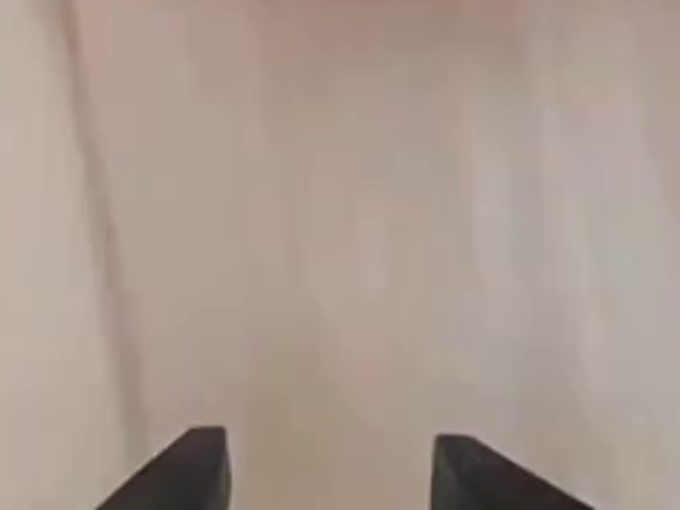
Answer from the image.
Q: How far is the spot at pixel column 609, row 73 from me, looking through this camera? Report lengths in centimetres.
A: about 25 cm
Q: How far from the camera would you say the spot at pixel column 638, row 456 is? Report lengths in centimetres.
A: about 24 cm
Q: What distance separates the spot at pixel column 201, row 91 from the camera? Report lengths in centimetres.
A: about 25 cm
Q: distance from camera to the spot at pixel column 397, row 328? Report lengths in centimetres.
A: about 24 cm
